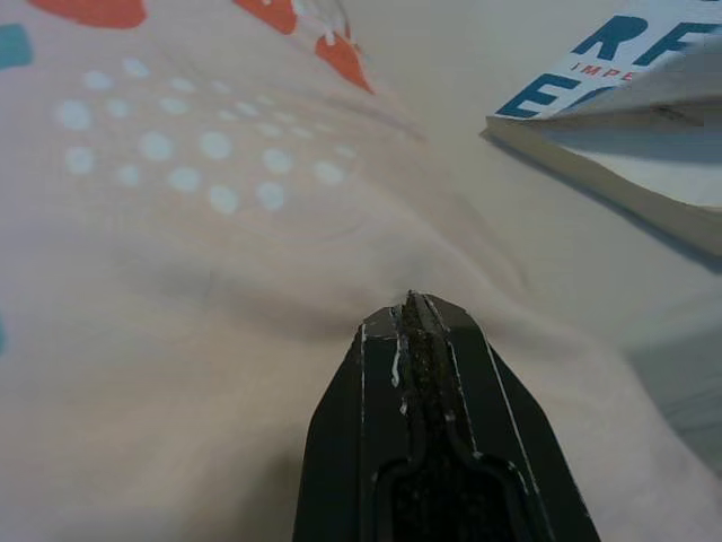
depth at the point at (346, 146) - 124 millimeters
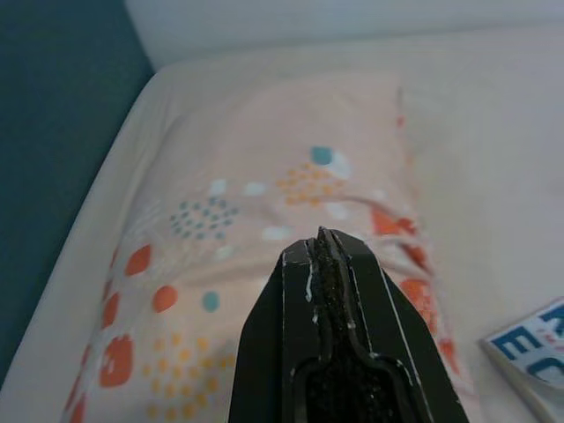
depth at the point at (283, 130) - 373 millimeters
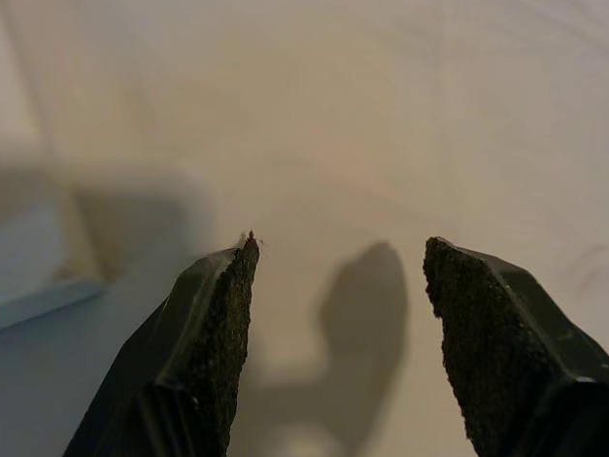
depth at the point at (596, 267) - 136 millimeters
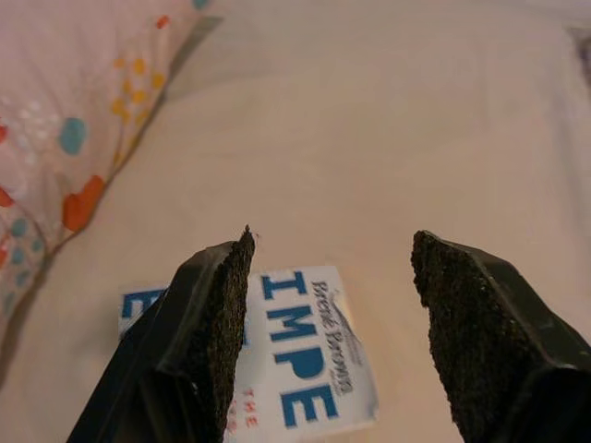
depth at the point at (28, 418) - 280 millimeters
